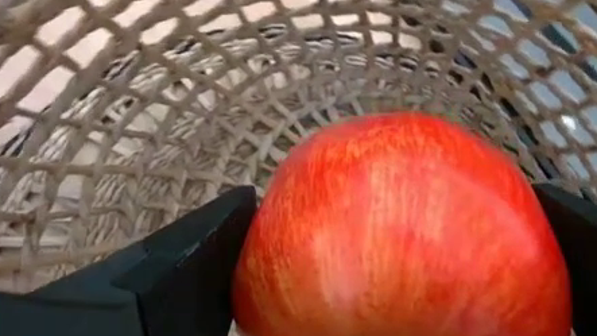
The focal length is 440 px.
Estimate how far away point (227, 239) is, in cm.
8.6
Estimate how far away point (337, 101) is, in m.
0.303
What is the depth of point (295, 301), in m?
0.075
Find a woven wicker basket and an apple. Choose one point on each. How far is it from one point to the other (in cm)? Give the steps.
Woven wicker basket: at (167, 20), depth ≈ 23.4 cm
Apple: at (402, 271), depth ≈ 7.2 cm
Offset in the image plane ≈ 13.4 cm
Depth offset = 23.4 - 7.2 = 16.2 cm
Straight-line distance = sqrt(offset in the image plane^2 + depth offset^2) = sqrt(13.4^2 + 16.2^2) = 21.0 cm
